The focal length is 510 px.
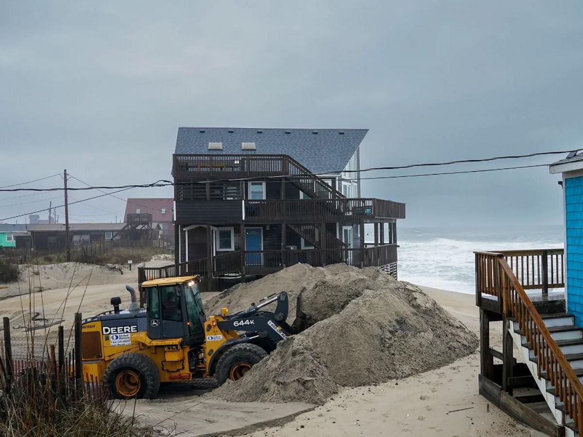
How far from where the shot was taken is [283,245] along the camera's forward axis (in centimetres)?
2588

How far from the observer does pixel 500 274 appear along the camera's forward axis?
9133 millimetres

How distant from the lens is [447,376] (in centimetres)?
1139

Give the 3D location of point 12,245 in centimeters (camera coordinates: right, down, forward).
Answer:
(-4149, 401, 7569)

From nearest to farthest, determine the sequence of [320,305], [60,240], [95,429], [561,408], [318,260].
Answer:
1. [95,429]
2. [561,408]
3. [320,305]
4. [318,260]
5. [60,240]

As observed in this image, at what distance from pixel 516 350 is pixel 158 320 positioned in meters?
9.12

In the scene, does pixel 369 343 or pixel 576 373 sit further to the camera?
pixel 369 343

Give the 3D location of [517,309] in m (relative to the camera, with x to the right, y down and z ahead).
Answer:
(3.83, 1.54, 8.63)

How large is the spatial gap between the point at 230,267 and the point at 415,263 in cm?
4269

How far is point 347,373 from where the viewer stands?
35.9ft

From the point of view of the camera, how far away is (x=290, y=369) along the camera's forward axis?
10328 millimetres

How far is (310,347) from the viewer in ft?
36.3

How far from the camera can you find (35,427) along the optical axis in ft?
18.8

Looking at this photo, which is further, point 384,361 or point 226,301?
point 226,301

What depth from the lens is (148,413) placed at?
8.92 metres

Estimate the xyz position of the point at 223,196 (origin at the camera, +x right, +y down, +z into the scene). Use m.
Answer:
(-3.61, -1.14, 26.94)

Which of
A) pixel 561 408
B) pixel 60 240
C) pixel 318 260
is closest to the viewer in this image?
pixel 561 408

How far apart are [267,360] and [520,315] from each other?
5.05m

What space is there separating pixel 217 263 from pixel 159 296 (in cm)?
1474

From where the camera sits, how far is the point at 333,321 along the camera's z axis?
12.3m

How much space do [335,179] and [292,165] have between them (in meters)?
3.34

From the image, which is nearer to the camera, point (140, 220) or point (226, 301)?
point (226, 301)

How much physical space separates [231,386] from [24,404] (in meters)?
5.08
